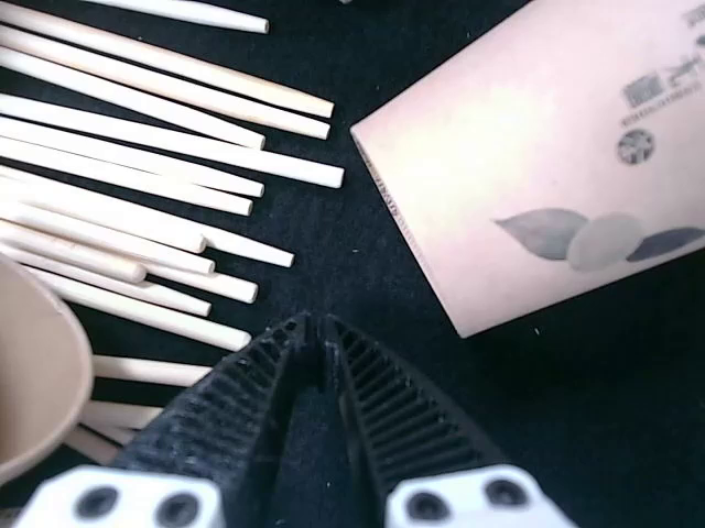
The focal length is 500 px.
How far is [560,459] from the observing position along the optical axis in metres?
0.14

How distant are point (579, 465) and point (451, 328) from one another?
51 millimetres

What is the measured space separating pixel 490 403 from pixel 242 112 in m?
0.11

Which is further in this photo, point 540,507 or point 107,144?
point 107,144

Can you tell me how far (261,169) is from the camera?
0.471ft

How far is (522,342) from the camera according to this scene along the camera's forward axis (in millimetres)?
139

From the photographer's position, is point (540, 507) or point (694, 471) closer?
point (540, 507)

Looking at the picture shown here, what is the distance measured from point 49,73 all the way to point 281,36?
0.07 m

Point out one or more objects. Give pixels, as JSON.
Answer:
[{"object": "cup", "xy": [541, 166]}]

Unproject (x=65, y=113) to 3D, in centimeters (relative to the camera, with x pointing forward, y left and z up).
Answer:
(14.8, 8.3, 4.2)

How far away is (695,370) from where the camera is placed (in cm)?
13.6

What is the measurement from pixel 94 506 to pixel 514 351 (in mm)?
107

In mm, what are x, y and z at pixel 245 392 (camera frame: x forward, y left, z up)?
(102, 21, -28)

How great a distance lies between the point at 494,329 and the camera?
140mm

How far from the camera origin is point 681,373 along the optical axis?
0.14 metres

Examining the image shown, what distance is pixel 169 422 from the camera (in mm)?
95

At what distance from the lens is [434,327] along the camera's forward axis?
141mm
